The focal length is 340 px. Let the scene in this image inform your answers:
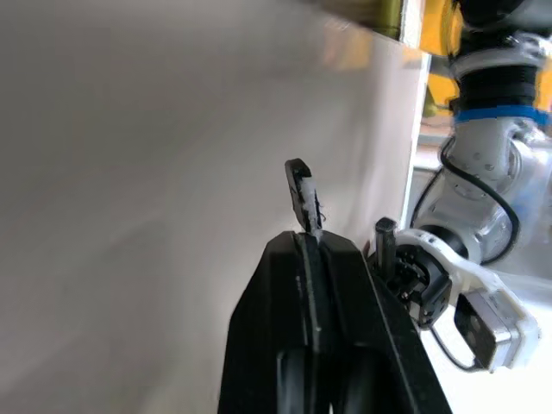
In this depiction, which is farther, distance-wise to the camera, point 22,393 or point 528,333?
point 528,333

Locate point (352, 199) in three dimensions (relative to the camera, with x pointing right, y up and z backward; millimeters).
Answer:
(62, 8, -277)

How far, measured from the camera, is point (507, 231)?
261 millimetres

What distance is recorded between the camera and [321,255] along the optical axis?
76 millimetres

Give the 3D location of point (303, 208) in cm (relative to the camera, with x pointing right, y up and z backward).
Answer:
(0.7, 0.0, -8.5)

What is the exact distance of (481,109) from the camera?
0.26 m

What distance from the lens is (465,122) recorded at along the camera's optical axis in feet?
0.89

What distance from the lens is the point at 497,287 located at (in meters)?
0.22

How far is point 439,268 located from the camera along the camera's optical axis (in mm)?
236

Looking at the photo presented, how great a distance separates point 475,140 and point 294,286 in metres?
0.26

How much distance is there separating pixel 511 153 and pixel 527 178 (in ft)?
0.08

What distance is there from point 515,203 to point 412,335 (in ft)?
0.83

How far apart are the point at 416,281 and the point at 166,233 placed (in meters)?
0.20

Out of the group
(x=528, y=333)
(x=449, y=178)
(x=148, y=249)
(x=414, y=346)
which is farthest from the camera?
(x=449, y=178)

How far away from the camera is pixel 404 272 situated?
9.62 inches

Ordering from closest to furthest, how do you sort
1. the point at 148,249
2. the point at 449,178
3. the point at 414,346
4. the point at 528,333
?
the point at 414,346
the point at 148,249
the point at 528,333
the point at 449,178

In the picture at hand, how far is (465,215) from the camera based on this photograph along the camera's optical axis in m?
0.27

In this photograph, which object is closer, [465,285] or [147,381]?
[147,381]

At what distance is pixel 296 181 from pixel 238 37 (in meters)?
0.05

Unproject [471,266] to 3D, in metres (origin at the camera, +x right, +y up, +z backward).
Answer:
(0.134, -0.039, -0.231)

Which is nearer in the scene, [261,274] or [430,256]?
[261,274]

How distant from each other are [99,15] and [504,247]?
0.30 meters

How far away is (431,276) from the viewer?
9.23 inches
